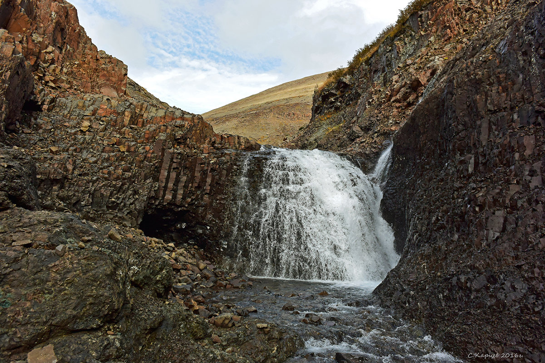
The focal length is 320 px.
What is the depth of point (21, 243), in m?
3.904
